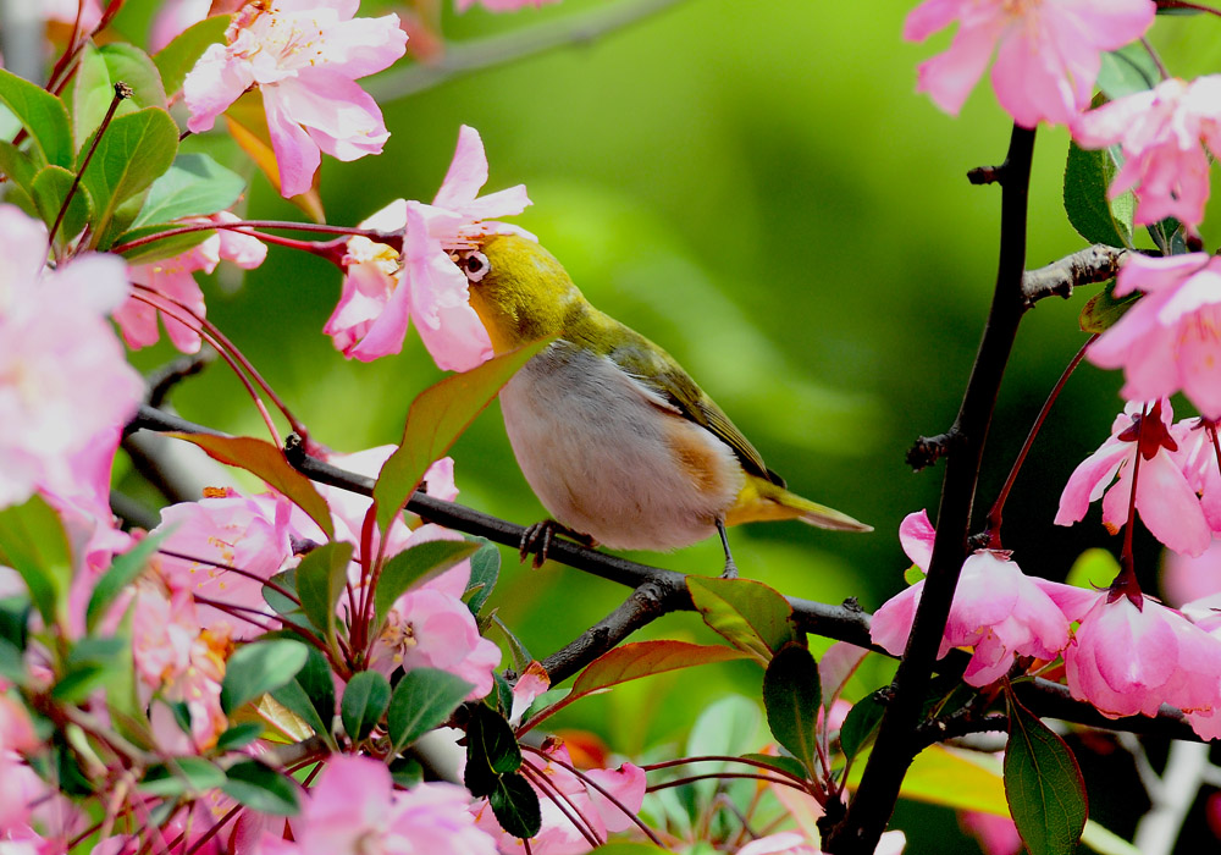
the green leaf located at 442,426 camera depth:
310 mm
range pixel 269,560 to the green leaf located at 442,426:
54 mm
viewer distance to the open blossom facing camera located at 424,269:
358 mm
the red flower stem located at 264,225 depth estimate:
339 mm
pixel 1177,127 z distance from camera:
286 mm
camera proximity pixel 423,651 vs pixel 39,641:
Pixel 39,641
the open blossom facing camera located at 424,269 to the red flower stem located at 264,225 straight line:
36 mm
